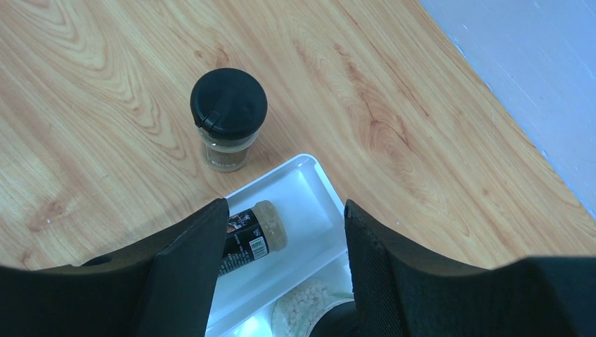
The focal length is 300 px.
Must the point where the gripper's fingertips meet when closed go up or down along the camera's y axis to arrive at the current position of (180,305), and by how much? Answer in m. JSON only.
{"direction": "down", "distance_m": 0.023}

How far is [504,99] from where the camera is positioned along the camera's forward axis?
0.346m

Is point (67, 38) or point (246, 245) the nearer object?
point (246, 245)

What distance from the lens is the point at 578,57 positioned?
0.274 metres

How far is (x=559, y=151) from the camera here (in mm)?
334

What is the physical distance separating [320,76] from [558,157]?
0.288 m

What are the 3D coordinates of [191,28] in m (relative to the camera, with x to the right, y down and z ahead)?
(-0.095, -0.127, 0.276)

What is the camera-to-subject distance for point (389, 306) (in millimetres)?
70

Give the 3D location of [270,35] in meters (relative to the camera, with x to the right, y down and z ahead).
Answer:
(-0.024, -0.129, 0.295)

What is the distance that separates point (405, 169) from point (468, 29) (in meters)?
0.177

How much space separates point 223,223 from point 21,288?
0.323ft

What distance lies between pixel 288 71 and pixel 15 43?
8.72 inches

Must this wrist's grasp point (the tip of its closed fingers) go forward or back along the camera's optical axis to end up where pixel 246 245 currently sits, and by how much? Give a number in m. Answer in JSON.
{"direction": "forward", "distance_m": 0.062}

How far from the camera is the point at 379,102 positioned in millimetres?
310

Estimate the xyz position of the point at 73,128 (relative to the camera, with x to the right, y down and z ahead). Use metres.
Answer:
(-0.174, -0.030, 0.235)

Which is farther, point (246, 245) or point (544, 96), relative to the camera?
point (544, 96)

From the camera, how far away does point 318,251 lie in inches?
10.28

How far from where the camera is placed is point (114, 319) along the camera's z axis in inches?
2.39

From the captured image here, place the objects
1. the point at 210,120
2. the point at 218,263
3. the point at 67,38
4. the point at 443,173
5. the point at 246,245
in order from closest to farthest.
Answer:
1. the point at 218,263
2. the point at 210,120
3. the point at 246,245
4. the point at 67,38
5. the point at 443,173

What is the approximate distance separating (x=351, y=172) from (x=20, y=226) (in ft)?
0.861

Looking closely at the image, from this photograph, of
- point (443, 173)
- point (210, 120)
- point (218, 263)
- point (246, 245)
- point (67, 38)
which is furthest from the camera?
point (443, 173)

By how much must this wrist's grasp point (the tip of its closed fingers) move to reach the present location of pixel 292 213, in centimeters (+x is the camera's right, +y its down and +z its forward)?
(0.3, 2.1, 11.3)

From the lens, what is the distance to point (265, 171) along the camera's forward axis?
0.871 ft

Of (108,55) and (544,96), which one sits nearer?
(108,55)

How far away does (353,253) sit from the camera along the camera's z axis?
0.375 ft

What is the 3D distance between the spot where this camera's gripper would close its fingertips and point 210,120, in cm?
5.8

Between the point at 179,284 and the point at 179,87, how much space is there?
0.695 ft
